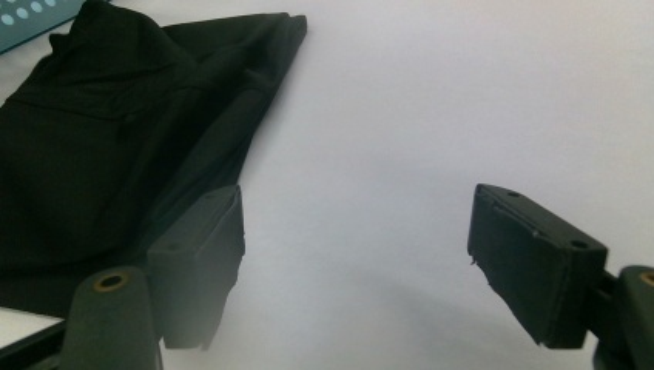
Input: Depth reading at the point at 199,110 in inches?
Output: 8.1 inches
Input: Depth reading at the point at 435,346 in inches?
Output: 5.0 inches
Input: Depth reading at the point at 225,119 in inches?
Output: 8.2 inches
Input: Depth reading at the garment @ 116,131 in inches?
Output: 8.9 inches
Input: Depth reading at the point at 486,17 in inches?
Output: 10.7 inches
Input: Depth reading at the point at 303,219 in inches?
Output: 6.6 inches
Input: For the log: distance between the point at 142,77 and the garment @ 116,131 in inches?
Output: 2.4 inches
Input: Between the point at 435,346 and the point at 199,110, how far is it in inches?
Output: 7.1 inches
